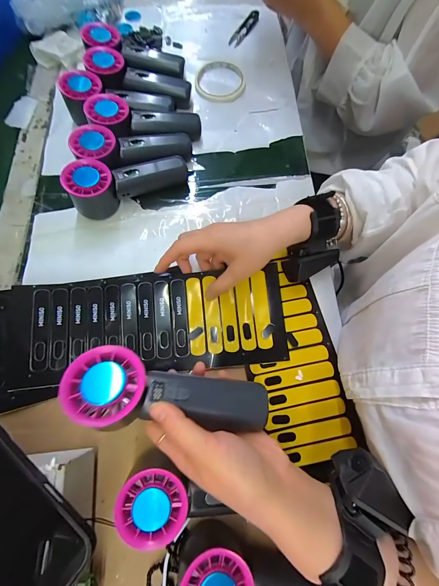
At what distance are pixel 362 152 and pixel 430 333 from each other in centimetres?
50.8

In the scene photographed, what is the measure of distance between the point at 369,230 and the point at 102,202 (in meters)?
0.333

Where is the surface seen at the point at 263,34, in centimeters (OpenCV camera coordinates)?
(8.3, -48.2, 48.5)

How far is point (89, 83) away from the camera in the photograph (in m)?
0.371

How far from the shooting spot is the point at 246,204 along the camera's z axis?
14.89 inches

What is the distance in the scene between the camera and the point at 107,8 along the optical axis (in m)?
0.476

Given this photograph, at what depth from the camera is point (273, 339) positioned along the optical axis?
305 mm

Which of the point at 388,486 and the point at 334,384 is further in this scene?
the point at 334,384

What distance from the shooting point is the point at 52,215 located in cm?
35.7

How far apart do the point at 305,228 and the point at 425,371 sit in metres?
0.163

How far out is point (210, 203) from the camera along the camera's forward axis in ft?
1.237

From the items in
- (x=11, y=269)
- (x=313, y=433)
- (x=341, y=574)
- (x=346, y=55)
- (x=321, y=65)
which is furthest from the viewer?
(x=321, y=65)

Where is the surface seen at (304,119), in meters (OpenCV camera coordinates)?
(0.171, -0.346, 0.521)

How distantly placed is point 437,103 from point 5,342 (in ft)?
2.167

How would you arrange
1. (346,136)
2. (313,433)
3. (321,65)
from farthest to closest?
(346,136)
(321,65)
(313,433)

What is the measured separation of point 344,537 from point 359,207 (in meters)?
0.279

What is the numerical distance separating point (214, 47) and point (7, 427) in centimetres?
66.0

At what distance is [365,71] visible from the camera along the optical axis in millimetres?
386

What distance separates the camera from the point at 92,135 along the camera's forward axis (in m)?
0.335

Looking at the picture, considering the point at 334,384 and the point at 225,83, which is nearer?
the point at 334,384

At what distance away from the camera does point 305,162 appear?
407 mm

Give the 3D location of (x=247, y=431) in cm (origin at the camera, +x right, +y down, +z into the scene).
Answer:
(2.3, 11.2, 21.1)
